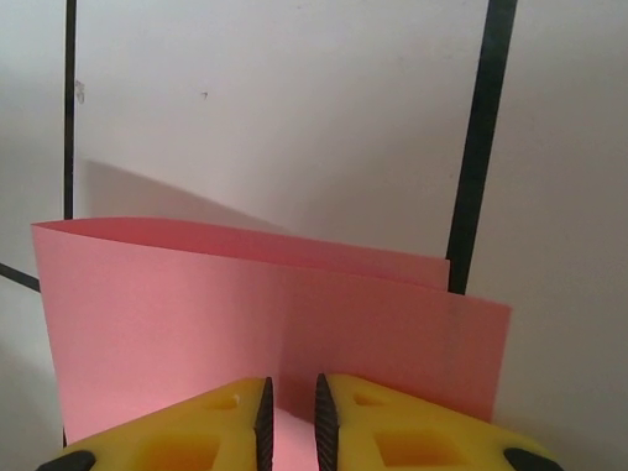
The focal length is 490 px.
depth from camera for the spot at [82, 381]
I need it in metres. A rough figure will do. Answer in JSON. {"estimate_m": 0.13}
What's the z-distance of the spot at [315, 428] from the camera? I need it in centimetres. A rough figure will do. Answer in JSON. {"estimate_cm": 9}
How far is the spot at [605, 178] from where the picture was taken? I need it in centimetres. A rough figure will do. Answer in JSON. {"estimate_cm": 7}
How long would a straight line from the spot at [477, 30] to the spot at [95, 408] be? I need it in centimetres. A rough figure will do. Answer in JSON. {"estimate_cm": 13}
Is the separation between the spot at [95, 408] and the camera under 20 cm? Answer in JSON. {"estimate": true}
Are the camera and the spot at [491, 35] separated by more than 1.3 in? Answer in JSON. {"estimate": true}
